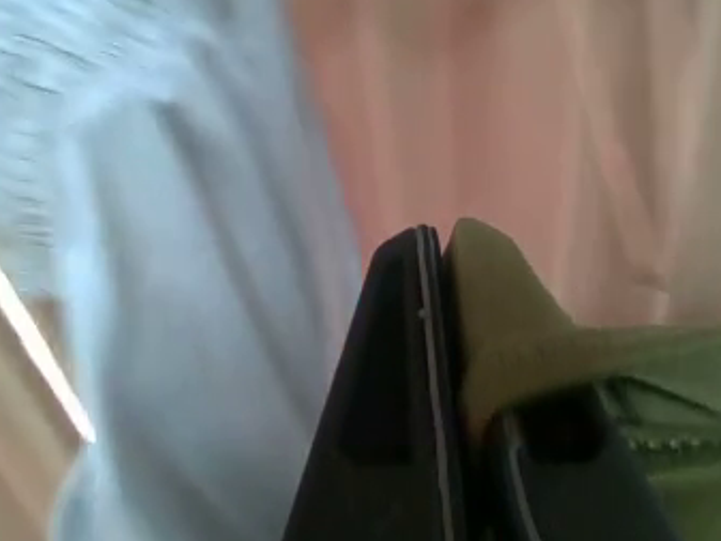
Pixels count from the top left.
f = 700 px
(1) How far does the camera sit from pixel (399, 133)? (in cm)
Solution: 72.7 centimetres
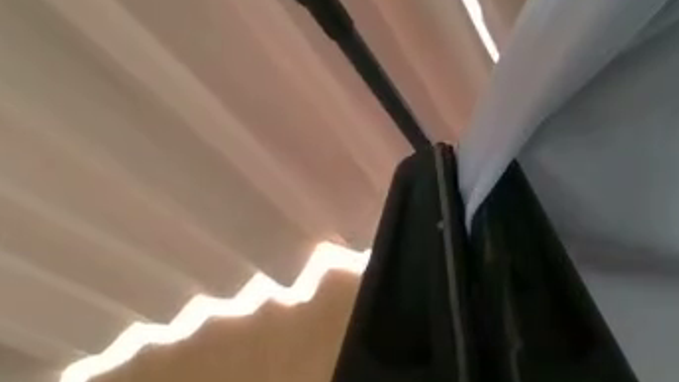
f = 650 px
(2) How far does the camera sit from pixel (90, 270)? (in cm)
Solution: 132.2 centimetres
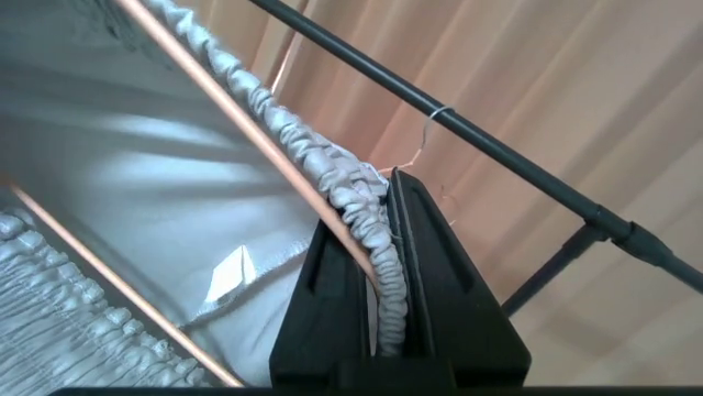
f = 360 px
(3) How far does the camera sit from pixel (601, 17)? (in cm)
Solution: 58.5 centimetres
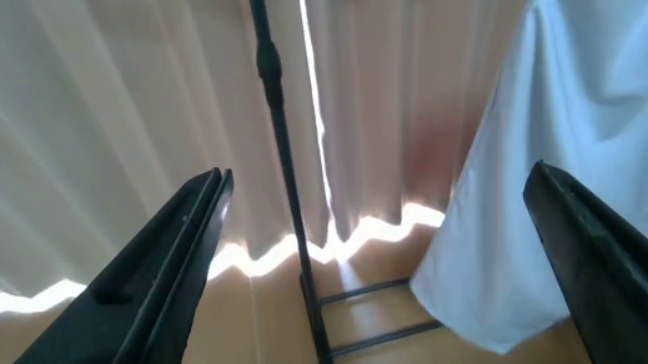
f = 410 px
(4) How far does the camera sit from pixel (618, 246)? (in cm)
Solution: 8.6 centimetres
